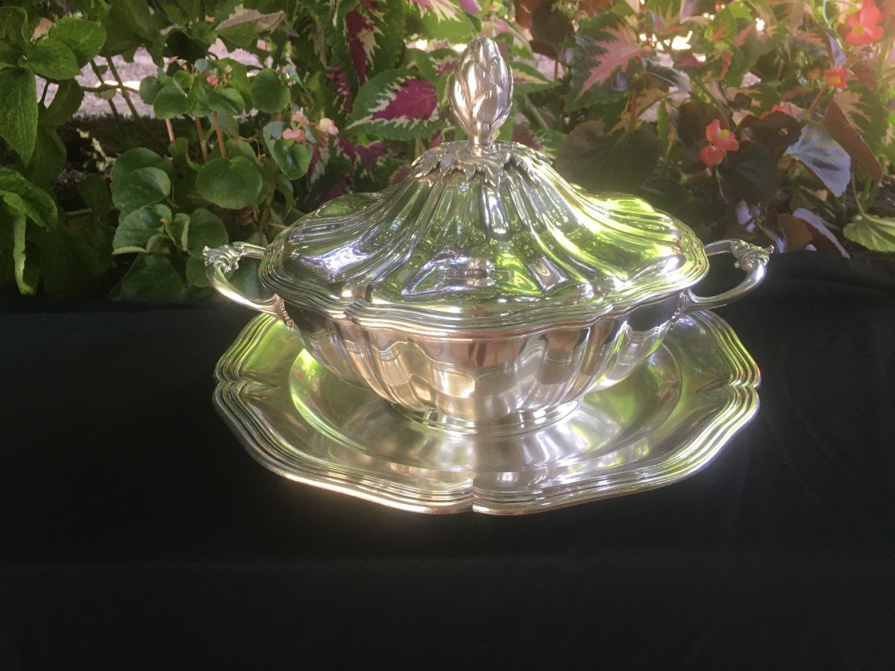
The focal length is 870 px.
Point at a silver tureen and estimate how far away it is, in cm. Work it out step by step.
Pixel: (483, 276)
Opposite edges: (210, 280), (761, 276)
Apparent span = √((761 - 210)² + (280 - 276)²) = 551 px
Physical span ≈ 31.2 cm
Distance = focal length · physical span / apparent span = 870 · 31.2 / 551 = 49.3 cm
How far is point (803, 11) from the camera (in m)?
0.714
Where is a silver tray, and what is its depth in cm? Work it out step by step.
Pixel: (492, 464)
Opposite edges: (233, 428), (756, 410)
Apparent span = √((756 - 233)² + (428 - 410)²) = 523 px
Physical span ≈ 31.5 cm
Distance = focal length · physical span / apparent span = 870 · 31.5 / 523 = 52.4 cm
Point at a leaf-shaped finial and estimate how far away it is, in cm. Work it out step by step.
Pixel: (480, 90)
Opposite edges: (476, 149), (482, 37)
Apparent span = √((482 - 476)² + (149 - 37)²) = 112 px
Physical span ≈ 6.5 cm
Distance = focal length · physical span / apparent span = 870 · 6.5 / 112 = 50.5 cm
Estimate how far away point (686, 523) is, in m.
0.464
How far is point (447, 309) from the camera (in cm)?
44.8
